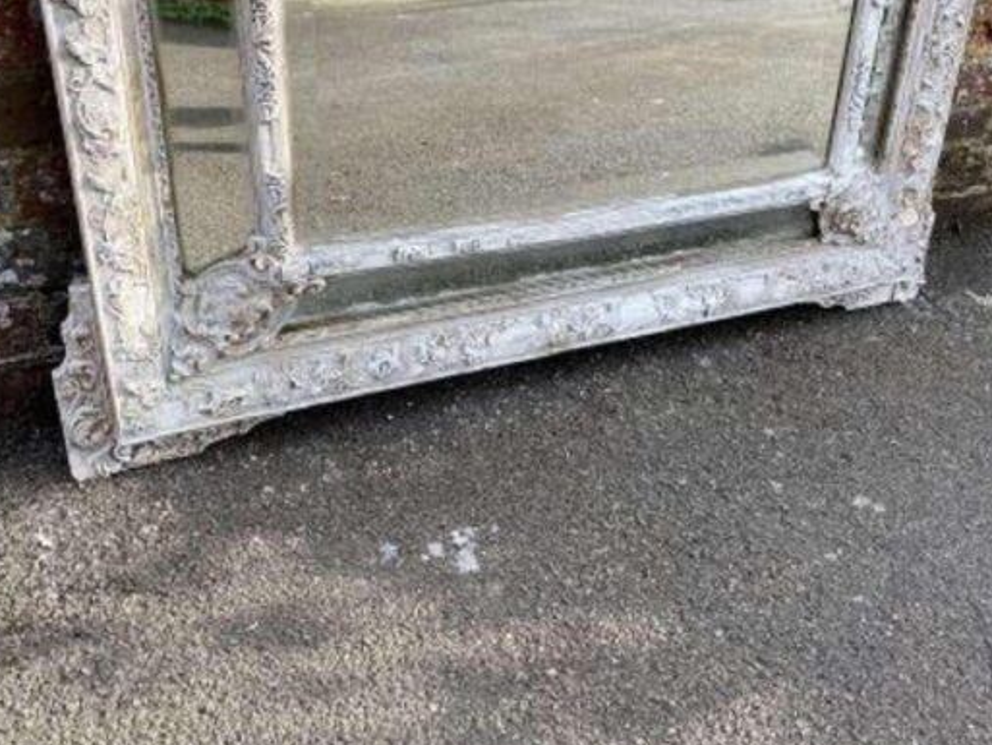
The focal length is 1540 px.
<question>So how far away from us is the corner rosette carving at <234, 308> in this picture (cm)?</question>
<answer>150.8 cm</answer>
